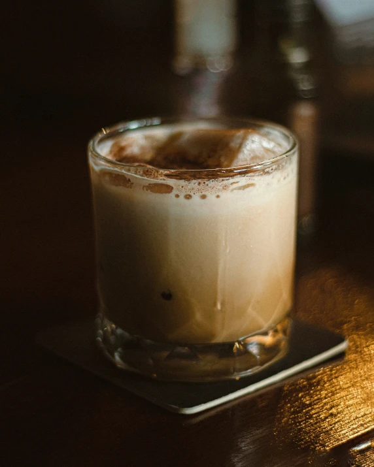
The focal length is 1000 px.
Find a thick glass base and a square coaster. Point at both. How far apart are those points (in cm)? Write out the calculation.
Thick glass base: pixel (192, 354), depth ≈ 39.0 cm
Square coaster: pixel (193, 395), depth ≈ 37.8 cm
Offset in the image plane ≈ 1.4 cm
Depth offset = 39.0 - 37.8 = 1.2 cm
Straight-line distance = √(offset in the image plane² + depth offset²) = √(1.4² + 1.2²) = 1.8 cm
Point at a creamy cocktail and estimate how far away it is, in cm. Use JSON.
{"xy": [194, 245], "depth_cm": 37.6}
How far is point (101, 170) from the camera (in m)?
0.389
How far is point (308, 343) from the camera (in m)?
0.415
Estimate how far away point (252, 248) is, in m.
0.384
